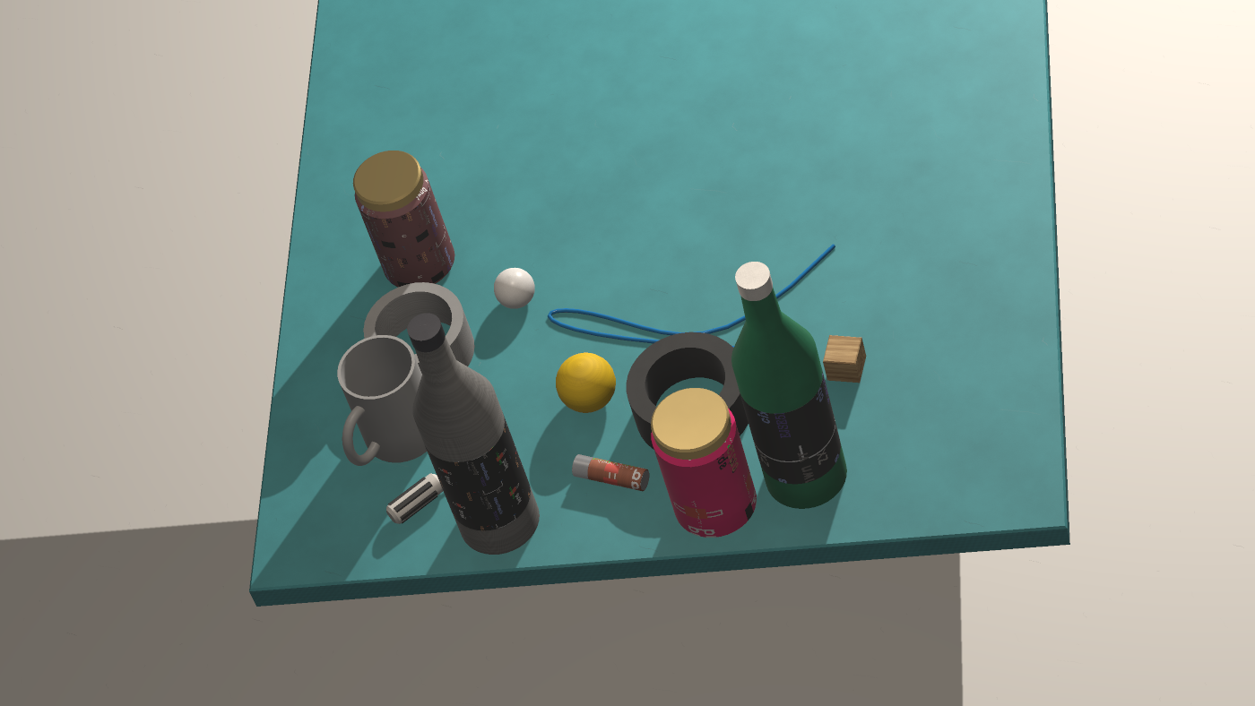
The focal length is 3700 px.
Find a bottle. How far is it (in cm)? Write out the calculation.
Position in the image: (785, 398)
Edge pixels: (740, 396), (822, 373)
Size in pixels = √((822 - 740)² + (396 - 373)²) = 85 px
Real size ≈ 7.5 cm
Depth = focal length × real size / size in pixels = 3700 × 7.5 / 85 = 326.5 cm
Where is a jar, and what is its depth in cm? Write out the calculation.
Position in the image: (402, 219)
Edge pixels: (377, 153), (426, 281)
Size in pixels = √((426 - 377)² + (281 - 153)²) = 137 px
Real size ≈ 14.0 cm
Depth = focal length × real size / size in pixels = 3700 × 14.0 / 137 = 378.1 cm
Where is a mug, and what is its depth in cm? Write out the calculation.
Position in the image: (381, 400)
Edge pixels: (376, 335), (386, 460)
Size in pixels = √((386 - 376)² + (460 - 335)²) = 125 px
Real size ≈ 12.0 cm
Depth = focal length × real size / size in pixels = 3700 × 12.0 / 125 = 355.2 cm
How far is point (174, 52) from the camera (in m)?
4.96
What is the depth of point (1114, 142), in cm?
455.2
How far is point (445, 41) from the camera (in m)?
3.82
